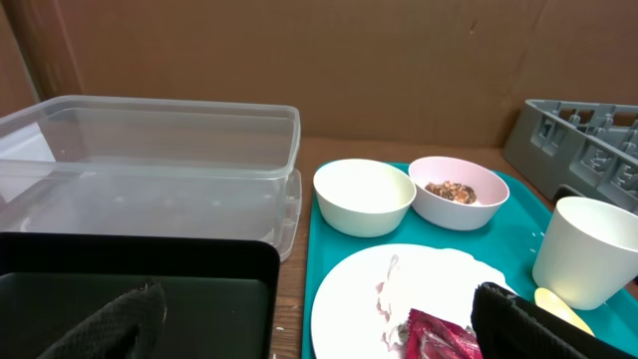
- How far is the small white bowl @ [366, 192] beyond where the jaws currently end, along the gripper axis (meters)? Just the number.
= 0.304
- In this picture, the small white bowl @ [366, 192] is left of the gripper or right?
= right
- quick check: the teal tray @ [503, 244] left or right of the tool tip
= right
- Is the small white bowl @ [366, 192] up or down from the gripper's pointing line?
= down
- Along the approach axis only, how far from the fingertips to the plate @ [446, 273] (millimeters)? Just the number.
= 167
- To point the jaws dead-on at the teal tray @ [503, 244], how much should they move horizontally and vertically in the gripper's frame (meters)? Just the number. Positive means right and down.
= (0.212, 0.157)
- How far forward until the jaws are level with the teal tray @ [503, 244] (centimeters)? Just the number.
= 22.9
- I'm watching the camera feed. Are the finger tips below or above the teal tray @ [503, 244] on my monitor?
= below
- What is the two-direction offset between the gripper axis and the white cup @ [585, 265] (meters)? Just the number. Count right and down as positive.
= (0.224, 0.110)
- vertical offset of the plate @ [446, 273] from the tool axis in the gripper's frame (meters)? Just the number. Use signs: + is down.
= 0.143
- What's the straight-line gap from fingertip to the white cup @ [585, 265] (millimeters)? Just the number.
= 286
